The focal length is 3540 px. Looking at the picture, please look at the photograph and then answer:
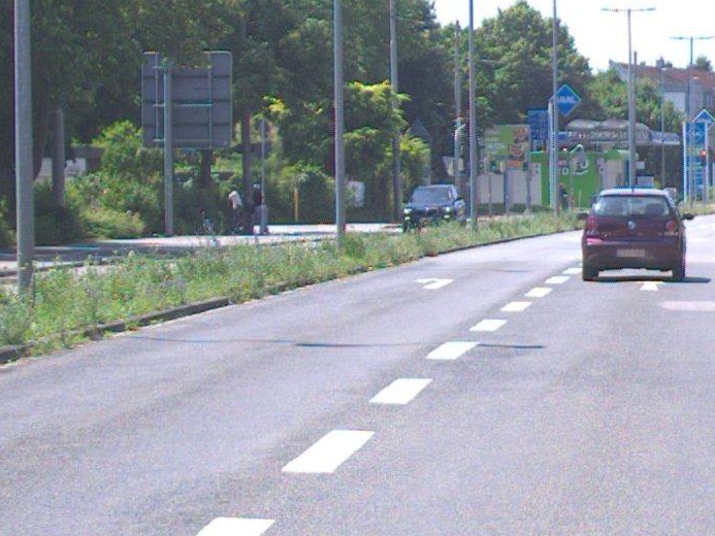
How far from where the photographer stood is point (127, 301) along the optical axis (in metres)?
34.4

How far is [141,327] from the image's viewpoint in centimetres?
3550

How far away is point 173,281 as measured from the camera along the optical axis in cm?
4039

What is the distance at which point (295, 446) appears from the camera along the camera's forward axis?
20.4 m

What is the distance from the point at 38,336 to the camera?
3109 cm

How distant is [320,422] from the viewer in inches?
880

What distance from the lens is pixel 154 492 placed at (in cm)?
1775

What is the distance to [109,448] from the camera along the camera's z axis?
2062 centimetres

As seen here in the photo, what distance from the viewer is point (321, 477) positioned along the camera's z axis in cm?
1822
